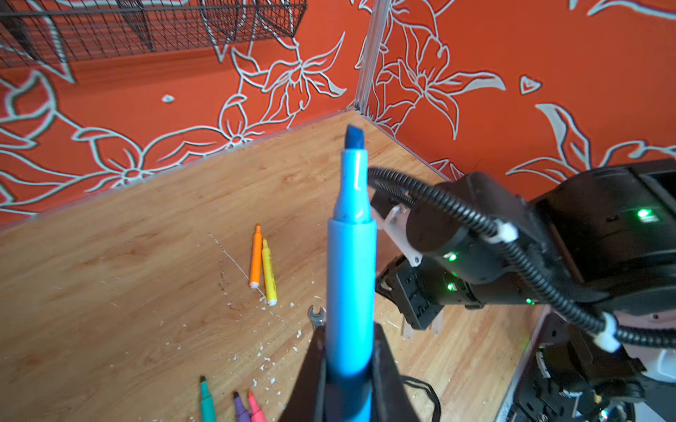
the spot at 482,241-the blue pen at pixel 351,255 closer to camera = blue pen at pixel 351,255
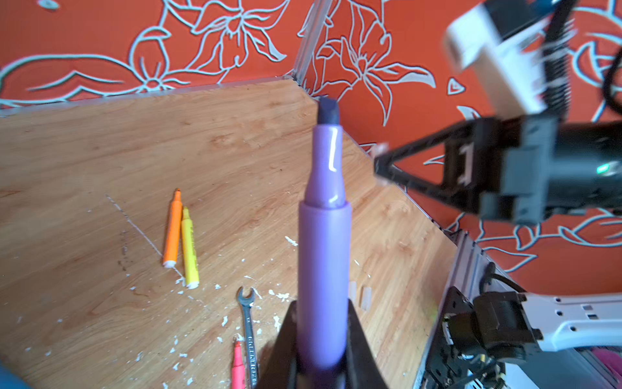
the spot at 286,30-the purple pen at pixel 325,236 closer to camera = purple pen at pixel 325,236
